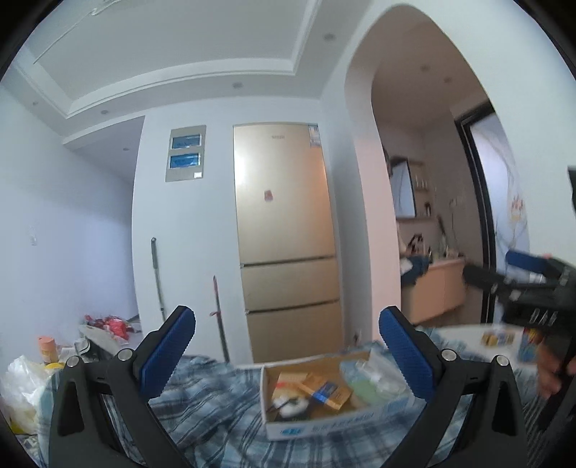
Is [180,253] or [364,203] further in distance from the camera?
[180,253]

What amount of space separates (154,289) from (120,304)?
1934 mm

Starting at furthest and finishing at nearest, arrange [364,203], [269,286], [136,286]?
[136,286] → [364,203] → [269,286]

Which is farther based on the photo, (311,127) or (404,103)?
(404,103)

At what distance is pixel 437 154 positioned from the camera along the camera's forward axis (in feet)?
5.98

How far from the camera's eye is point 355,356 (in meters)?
0.42

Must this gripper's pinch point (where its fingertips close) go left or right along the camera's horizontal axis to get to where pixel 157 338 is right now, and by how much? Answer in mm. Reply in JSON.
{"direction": "left", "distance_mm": 55}

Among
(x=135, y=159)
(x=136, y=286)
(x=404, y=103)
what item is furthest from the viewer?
(x=135, y=159)

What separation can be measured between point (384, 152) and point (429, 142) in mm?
1025

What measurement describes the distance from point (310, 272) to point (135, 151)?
8.797 feet

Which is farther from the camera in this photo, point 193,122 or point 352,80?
point 193,122

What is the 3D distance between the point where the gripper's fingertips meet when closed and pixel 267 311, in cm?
104.6

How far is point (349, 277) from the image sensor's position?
5.333 feet

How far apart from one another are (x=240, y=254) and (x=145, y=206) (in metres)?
1.05

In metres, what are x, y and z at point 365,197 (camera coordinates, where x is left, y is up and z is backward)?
(-0.500, 0.292, -1.341)

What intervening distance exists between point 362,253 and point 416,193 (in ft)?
3.57

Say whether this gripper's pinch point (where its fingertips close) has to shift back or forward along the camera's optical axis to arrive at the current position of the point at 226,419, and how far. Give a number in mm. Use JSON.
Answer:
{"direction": "forward", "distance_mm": 120}

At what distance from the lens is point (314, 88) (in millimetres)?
1658

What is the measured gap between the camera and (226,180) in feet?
5.38

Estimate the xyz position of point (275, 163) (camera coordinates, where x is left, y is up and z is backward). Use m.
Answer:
(0.067, 0.444, -1.179)

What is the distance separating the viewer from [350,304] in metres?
1.61

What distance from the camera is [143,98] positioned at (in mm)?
1364

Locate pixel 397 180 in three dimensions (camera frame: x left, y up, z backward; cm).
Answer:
(-112.0, 63.4, -200.4)

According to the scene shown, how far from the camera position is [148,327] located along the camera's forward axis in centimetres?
144.9

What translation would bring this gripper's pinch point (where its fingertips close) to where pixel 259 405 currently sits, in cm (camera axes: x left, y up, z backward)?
(5.1, -25.4, -18.4)

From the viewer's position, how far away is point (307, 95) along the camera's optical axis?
1.78 metres

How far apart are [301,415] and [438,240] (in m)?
2.27
